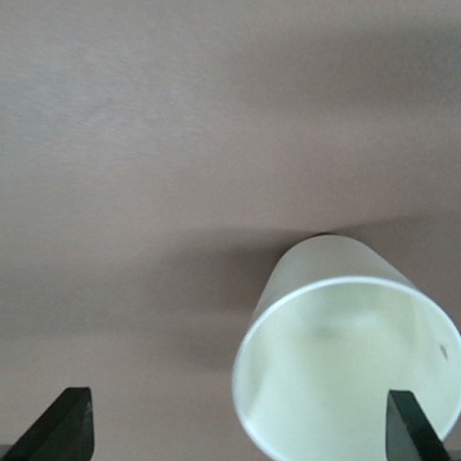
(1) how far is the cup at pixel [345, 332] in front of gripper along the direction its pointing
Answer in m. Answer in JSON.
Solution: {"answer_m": 0.079}
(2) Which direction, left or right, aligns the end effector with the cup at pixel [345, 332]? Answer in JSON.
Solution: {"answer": "right"}
